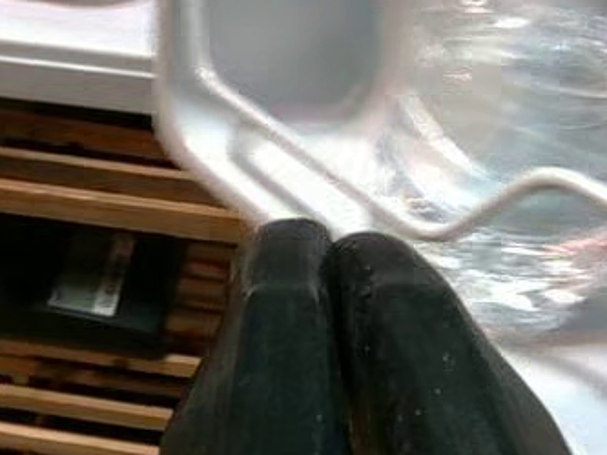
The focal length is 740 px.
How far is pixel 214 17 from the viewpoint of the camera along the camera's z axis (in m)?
0.213

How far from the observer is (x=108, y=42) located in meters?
0.372

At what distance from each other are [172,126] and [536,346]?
12.7cm

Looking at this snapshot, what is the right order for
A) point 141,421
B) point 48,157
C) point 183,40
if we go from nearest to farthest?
point 183,40 < point 48,157 < point 141,421

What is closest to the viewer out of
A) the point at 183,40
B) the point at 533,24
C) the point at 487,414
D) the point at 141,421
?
the point at 487,414

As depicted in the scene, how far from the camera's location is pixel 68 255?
0.518m

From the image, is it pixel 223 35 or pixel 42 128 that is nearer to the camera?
pixel 223 35

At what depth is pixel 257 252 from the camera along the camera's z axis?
0.276 feet

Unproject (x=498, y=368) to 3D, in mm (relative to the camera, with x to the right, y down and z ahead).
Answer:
(17, 12, 66)

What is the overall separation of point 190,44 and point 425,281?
158 millimetres

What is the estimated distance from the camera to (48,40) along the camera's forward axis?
0.367m

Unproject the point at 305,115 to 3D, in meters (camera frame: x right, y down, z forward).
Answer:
(0.000, -0.036, 0.231)

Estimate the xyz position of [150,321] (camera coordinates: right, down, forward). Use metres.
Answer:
(-0.105, 0.063, 0.497)

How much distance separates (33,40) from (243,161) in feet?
0.676

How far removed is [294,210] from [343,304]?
12.2 cm

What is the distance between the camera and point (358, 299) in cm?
7.5

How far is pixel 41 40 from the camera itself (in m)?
0.367

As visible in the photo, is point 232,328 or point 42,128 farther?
point 42,128

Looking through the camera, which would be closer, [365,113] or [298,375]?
[298,375]

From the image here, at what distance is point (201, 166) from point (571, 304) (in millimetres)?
115

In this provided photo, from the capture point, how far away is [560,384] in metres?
0.155

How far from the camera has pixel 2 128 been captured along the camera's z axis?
0.387 meters
